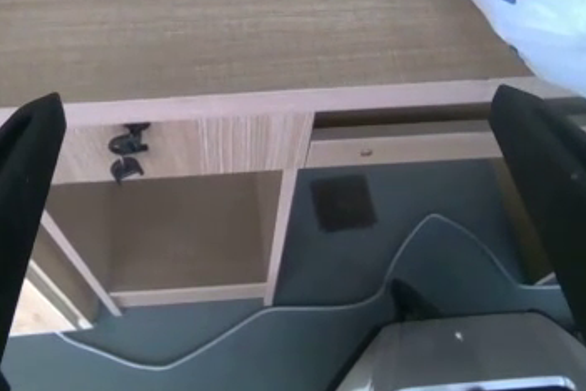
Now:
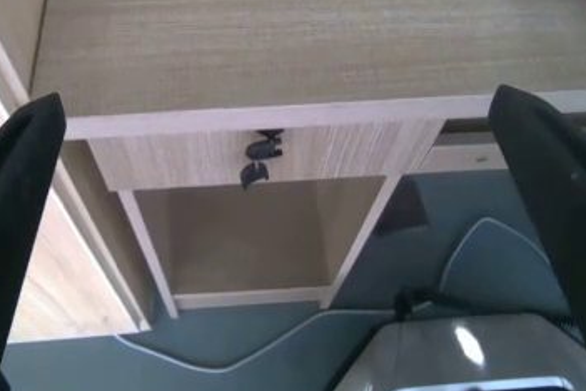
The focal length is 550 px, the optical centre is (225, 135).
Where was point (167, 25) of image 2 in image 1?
[32, 22]
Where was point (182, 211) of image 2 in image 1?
[123, 209]
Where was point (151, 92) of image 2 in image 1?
[4, 88]
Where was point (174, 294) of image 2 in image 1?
[110, 292]
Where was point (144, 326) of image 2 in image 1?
[84, 324]
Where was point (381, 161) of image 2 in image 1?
[263, 155]
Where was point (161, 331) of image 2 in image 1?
[102, 329]
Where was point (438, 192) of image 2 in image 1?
[382, 189]
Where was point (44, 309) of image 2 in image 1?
out of view
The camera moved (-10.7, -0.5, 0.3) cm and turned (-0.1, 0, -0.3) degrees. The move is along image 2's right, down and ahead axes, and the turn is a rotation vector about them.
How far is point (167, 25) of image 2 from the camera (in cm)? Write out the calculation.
Same point in image 1: (32, 22)
Lens distortion: small
Corrected for the turn = (32, 22) rotated by (0.1, 0, 0.3) degrees = (33, 20)
Parallax in x = 33 - 167 = -134 px
Pixels from centre = 33 - 225 = -192 px
Depth = (focal length * move right - pixels from centre * move ahead) / parallax = (550 * (-10.7) - (-192) * 0.3) / (-134) = (-5885 - (-57.6)) / (-134) = -5827.4 / (-134) = 43.5 cm
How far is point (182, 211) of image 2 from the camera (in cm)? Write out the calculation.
Same point in image 1: (123, 209)
Lens distortion: small
Corrected for the turn = (123, 209) rotated by (0.1, 0, 0.3) degrees = (123, 207)
Parallax in x = 123 - 182 = -59 px
Pixels from centre = 123 - 225 = -102 px
Depth = (focal length * move right - pixels from centre * move ahead) / parallax = (550 * (-10.7) - (-102) * 0.3) / (-59) = (-5885 - (-30.6)) / (-59) = -5854.4 / (-59) = 99.2 cm
